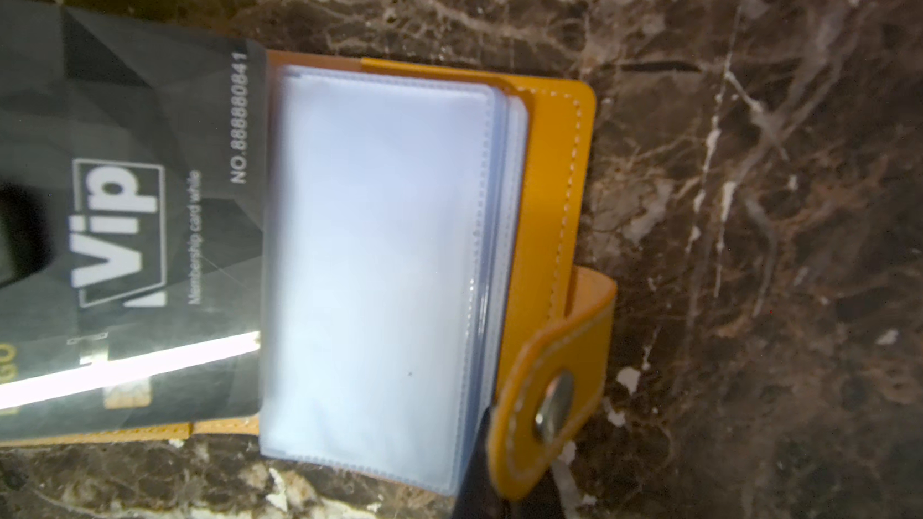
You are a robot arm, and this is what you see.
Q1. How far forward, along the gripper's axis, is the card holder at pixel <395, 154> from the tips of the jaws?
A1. 2.1cm

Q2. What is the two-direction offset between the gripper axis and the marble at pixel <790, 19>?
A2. 6.2cm right and 8.6cm up

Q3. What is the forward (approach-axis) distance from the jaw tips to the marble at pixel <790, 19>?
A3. 2.6cm

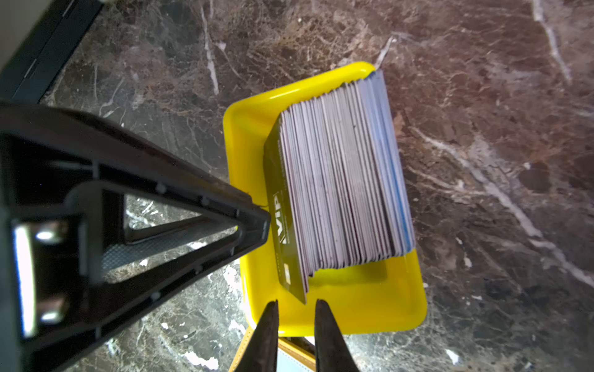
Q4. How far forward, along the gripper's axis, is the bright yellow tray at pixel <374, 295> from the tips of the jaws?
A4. 2.3cm

